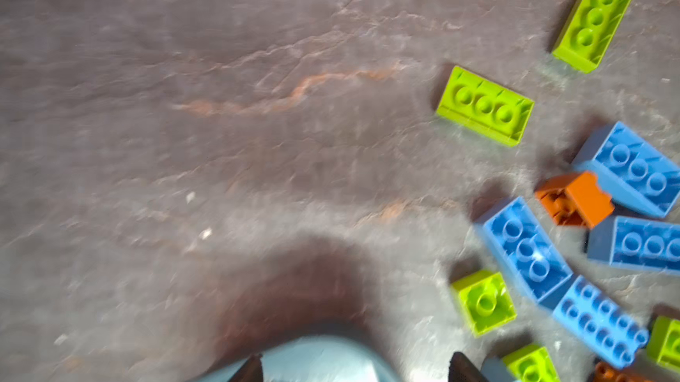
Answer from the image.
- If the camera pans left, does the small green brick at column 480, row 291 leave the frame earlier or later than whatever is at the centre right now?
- Earlier
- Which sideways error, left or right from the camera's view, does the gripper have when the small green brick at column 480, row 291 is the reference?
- Left
